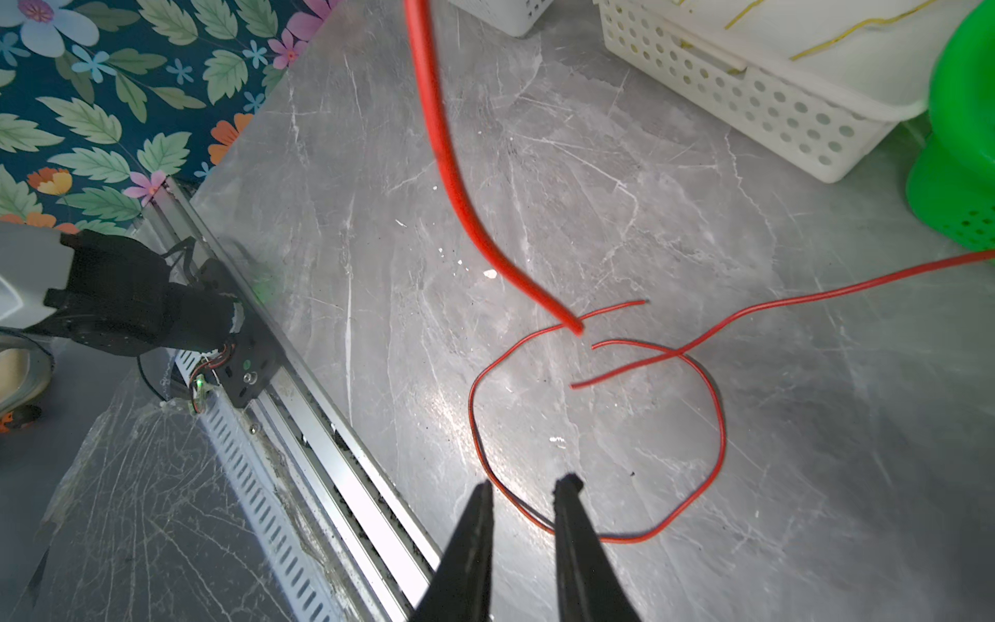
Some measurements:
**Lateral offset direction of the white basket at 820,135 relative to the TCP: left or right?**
right

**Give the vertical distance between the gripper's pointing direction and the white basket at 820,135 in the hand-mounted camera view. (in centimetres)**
7.8cm up

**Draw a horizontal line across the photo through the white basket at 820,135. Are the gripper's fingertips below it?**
yes

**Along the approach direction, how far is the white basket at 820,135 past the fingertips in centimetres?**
19.0cm

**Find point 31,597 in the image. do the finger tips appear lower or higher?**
higher

